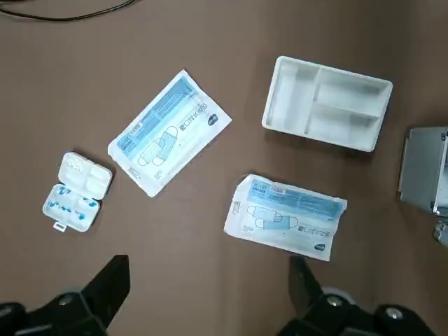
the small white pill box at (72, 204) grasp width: 11.0 cm
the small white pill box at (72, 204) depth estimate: 60.2 cm
